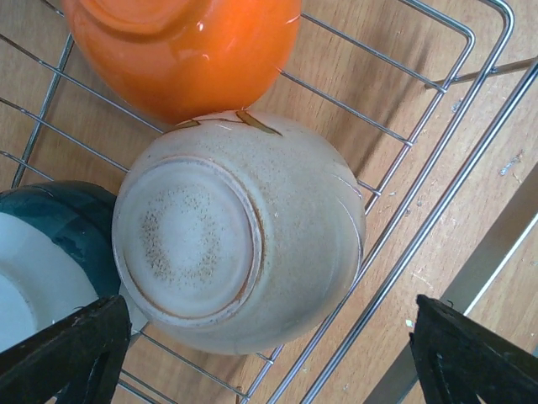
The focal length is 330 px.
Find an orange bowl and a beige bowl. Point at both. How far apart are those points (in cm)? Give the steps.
Orange bowl: pixel (181, 59), depth ≈ 13.3 cm
Beige bowl: pixel (238, 226), depth ≈ 10.7 cm
Offset in the image plane ≈ 7.1 cm
Depth offset = 13.3 - 10.7 = 2.6 cm
Distance = sqrt(offset in the image plane^2 + depth offset^2) = sqrt(7.1^2 + 2.6^2) = 7.6 cm
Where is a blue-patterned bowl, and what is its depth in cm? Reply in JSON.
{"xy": [56, 258], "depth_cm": 14.3}
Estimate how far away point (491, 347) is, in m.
0.06
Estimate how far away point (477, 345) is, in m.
0.07
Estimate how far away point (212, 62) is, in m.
0.14
